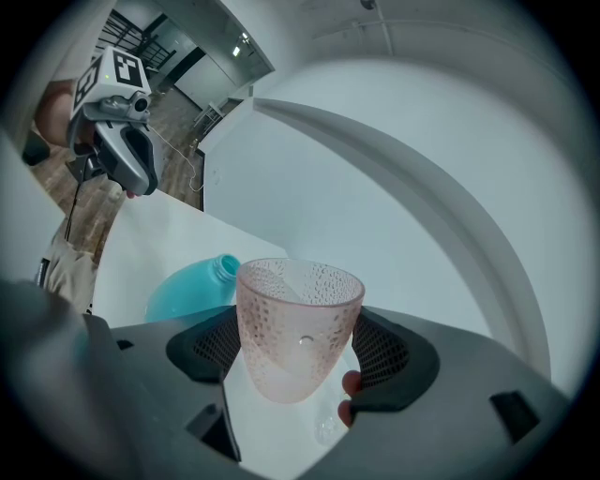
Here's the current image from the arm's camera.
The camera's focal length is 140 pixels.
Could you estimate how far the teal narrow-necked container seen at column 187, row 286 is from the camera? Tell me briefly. Roughly 10.2 centimeters.
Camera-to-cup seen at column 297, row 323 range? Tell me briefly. Close to 5.0 centimeters.
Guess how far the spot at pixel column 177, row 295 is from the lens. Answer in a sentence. It's 10.0 centimeters away.
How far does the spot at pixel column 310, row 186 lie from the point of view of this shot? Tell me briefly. Estimated at 81.8 centimeters.
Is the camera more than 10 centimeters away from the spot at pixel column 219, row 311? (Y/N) N.
